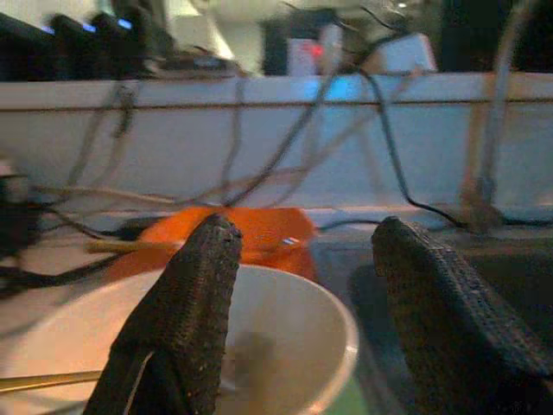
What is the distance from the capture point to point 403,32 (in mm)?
471

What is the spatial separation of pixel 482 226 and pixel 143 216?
1.617ft

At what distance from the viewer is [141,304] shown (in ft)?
0.22

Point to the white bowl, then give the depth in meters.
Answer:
[301,303], 0.224 meters

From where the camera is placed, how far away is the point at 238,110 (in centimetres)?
50.0

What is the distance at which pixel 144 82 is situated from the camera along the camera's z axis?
48.7 centimetres

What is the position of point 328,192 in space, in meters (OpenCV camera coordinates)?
(0.078, -0.024, 0.538)

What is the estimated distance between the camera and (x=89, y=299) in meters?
0.22

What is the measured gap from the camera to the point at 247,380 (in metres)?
0.21

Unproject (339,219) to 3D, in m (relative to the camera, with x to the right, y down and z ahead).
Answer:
(0.095, 0.017, 0.546)

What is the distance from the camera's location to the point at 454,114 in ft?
1.64

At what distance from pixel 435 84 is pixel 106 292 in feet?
1.54

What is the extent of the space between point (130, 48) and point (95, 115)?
12.2 cm

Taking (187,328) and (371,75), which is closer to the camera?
(187,328)

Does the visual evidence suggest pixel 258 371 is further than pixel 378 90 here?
No

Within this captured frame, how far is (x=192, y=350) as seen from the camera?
2.38 inches

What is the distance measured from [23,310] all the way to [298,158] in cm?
37.0

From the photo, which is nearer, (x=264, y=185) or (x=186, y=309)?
(x=186, y=309)
